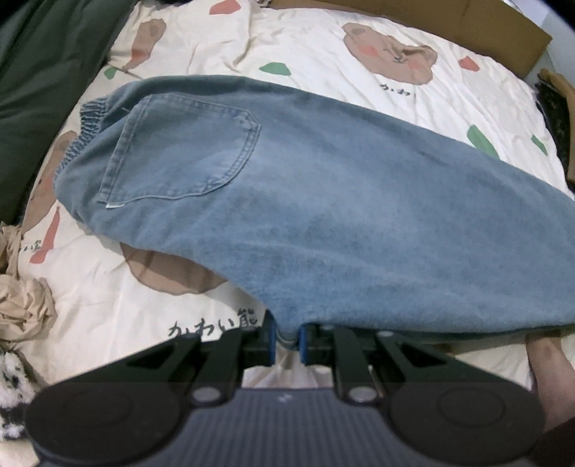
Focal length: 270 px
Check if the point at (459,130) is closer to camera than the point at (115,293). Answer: No.
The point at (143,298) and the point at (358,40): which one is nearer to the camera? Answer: The point at (143,298).
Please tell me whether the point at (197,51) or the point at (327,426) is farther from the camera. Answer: The point at (197,51).
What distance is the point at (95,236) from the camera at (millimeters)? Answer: About 266 millimeters.
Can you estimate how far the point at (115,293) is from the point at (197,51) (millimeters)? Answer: About 423 millimeters.
